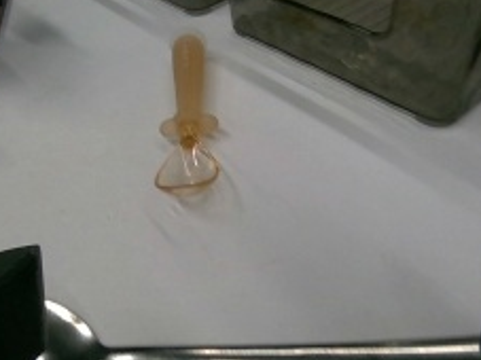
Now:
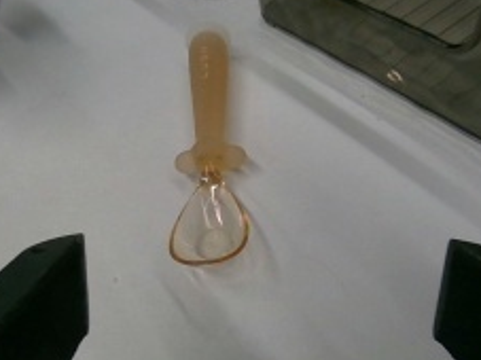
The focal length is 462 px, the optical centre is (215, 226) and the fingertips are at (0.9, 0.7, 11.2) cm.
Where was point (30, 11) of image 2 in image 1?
[38, 23]
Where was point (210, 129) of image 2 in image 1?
[189, 102]
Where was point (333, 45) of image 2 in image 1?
[290, 46]
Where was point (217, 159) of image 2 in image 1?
[194, 125]
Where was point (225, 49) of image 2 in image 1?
[202, 49]
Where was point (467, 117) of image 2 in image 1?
[391, 92]
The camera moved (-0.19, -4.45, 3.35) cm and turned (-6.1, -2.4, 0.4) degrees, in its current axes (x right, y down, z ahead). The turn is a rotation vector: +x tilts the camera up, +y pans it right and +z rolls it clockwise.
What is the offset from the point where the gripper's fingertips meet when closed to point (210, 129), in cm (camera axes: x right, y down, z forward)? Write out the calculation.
Same point in image 1: (189, 102)
Lens distortion: small
With the camera's turn undone = (189, 102) rotated by (6.1, 2.4, -0.4) degrees = (207, 48)
Disparity in y = 48 - 129 = -81 px
Pixels from centre = 48 - 226 = -178 px
Depth = (focal length × move down - pixels from centre × move ahead) / disparity = (462 × (-4.45) - (-178) × 3.35) / (-81) = (-2055.9 - (-596.3)) / (-81) = -1459.6 / (-81) = 18.0 cm
Right of the camera = (x - centre x) × depth / focal length = (210 - 215) × 18.0 / 462 = -0.2 cm
Down from the camera = (y - centre y) × depth / focal length = (129 - 226) × 18.0 / 462 = -3.8 cm
From the fingertips = (right, down, depth) - fingertips = (-0.2, -3.8, 18.0) - (0.9, 0.7, 11.2) = (-1.1, -4.5, 6.8) cm
Would closing now pinch that exact spot? no
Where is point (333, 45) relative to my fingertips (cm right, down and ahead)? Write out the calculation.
Same point in image 1: (290, 46)
Lens distortion: small
With the camera's turn undone = (290, 46) rotated by (6.1, 2.4, -0.4) degrees = (313, -16)
Disparity in y = -16 - 45 = -61 px
Pixels from centre = -16 - 226 = -242 px
Depth = (focal length × move down - pixels from centre × move ahead) / disparity = (462 × (-4.45) - (-242) × 3.35) / (-61) = (-2055.9 - (-810.7)) / (-61) = -1245.2 / (-61) = 20.4 cm
Right of the camera = (x - centre x) × depth / focal length = (333 - 215) × 20.4 / 462 = 5.2 cm
Down from the camera = (y - centre y) × depth / focal length = (45 - 226) × 20.4 / 462 = -8.0 cm
From the fingertips = (right, down, depth) - fingertips = (5.2, -8.0, 20.4) - (0.9, 0.7, 11.2) = (4.3, -8.7, 9.2) cm
Would closing now pinch that exact spot? no
